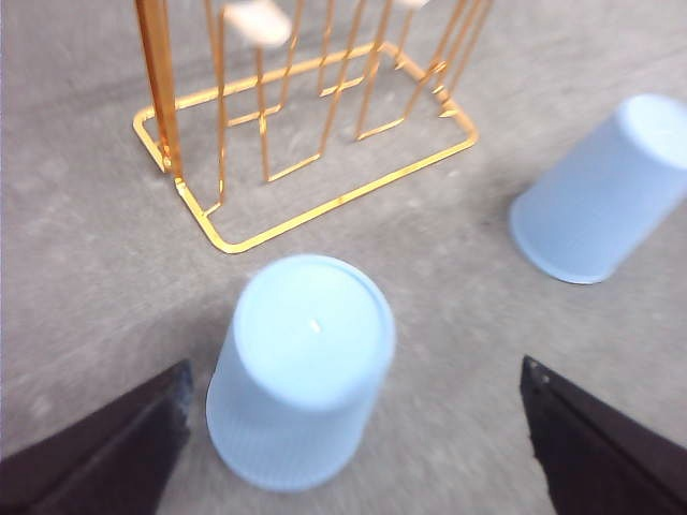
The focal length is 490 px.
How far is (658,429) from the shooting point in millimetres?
300

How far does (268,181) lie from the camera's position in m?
0.34

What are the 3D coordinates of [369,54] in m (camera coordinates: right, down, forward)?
(0.011, -0.178, 0.430)

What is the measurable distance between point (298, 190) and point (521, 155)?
7.50 inches

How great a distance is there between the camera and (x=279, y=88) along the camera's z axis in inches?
15.17

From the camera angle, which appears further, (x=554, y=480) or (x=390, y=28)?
(x=390, y=28)

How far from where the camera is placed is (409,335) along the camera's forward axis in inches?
11.77

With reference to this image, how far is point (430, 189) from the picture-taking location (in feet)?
1.19

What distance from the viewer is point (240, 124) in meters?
0.36

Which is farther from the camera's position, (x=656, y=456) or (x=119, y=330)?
(x=119, y=330)

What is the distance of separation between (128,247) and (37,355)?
75mm

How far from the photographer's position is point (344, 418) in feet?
0.59

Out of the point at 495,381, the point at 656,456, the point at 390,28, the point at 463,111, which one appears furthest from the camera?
the point at 390,28

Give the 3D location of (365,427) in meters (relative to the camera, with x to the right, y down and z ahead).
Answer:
(0.004, 0.093, 0.265)

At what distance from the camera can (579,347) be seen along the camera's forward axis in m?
0.32

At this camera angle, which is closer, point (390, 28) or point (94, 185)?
point (94, 185)

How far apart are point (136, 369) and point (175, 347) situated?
22 mm

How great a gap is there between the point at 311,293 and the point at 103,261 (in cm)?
16.8

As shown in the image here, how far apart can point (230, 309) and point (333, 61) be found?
242 millimetres

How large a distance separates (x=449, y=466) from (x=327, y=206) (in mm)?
178

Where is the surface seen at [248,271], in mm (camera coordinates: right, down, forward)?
(-67, 9, 299)

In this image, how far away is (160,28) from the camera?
0.23 m

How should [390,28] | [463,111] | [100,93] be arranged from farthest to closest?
[390,28]
[463,111]
[100,93]
